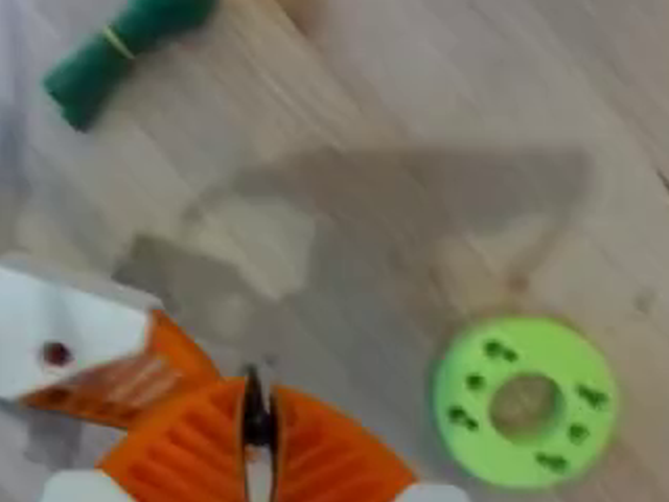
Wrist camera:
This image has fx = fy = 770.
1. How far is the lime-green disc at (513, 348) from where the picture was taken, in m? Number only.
0.386
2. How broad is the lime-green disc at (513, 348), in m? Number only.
0.092
